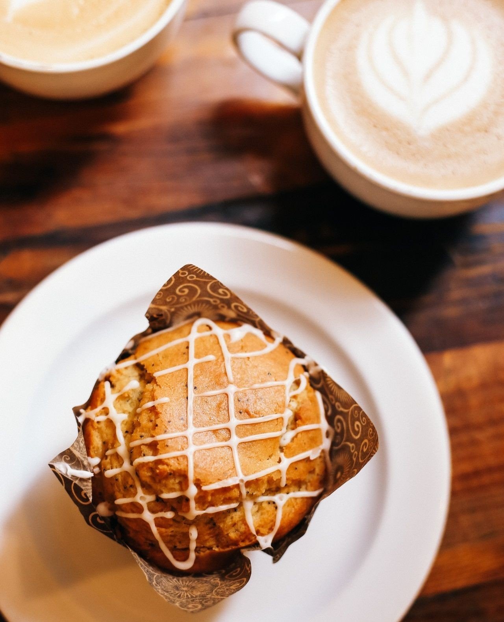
Operator: the paisley print paper liner at pixel <338, 411> broader than 4.4 cm
Robot: Yes.
Operator: The paisley print paper liner at pixel <338, 411> — depth?
Robot: 30 cm.
